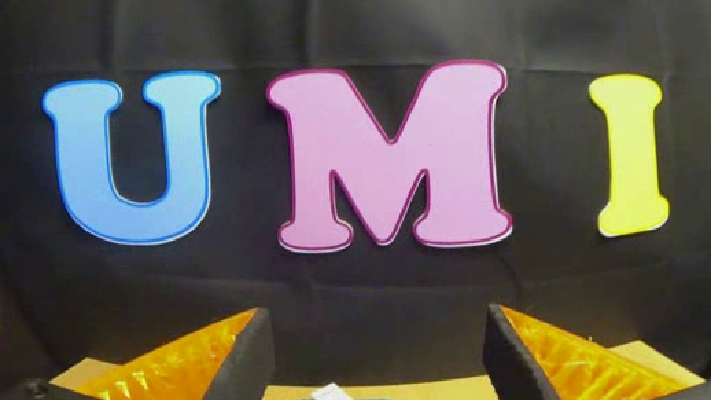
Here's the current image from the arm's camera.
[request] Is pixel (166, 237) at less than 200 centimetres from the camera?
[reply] Yes.
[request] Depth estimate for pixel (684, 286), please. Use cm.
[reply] 69.6 centimetres or so.
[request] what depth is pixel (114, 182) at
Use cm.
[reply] Maybe 64.3 centimetres.
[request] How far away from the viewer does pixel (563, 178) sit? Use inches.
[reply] Roughly 25.0 inches from the viewpoint.
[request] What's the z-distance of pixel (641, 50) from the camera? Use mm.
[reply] 576 millimetres, roughly.
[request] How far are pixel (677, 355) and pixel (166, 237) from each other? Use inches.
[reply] Estimated: 42.5 inches.
